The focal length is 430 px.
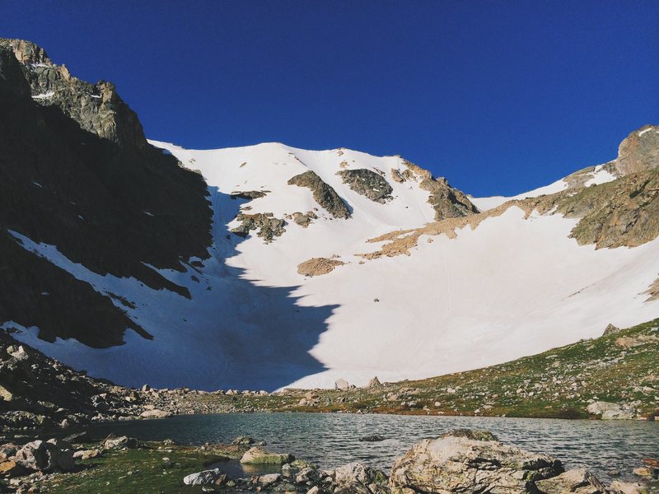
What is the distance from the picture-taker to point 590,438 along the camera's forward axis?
2820 centimetres

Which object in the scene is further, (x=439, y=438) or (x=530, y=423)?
(x=530, y=423)

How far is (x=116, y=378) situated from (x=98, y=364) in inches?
158

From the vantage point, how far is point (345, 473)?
1916cm

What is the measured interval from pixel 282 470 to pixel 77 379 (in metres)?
41.7

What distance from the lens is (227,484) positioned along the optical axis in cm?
1942

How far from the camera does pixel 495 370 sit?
70875 mm

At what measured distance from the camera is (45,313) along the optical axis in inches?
2940

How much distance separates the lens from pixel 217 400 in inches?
2805

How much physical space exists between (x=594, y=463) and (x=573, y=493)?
949 centimetres

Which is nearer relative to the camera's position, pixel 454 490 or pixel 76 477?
pixel 454 490

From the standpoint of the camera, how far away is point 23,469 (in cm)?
1922

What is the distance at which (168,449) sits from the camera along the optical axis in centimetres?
2861

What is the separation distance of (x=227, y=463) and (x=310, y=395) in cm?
5054

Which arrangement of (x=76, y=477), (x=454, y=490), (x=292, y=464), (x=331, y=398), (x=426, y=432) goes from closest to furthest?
1. (x=454, y=490)
2. (x=76, y=477)
3. (x=292, y=464)
4. (x=426, y=432)
5. (x=331, y=398)

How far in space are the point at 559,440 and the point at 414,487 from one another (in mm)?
17011

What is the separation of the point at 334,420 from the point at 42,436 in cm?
2794

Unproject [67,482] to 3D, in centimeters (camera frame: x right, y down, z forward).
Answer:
(-1100, 990, 1819)

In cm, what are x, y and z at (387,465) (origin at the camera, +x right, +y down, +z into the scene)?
(312, 1176, 2331)

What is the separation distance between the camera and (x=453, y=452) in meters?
15.5

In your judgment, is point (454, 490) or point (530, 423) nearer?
point (454, 490)

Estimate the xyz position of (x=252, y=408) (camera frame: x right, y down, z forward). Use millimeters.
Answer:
(-11401, 23961, 64188)

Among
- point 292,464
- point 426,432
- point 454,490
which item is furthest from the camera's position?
point 426,432
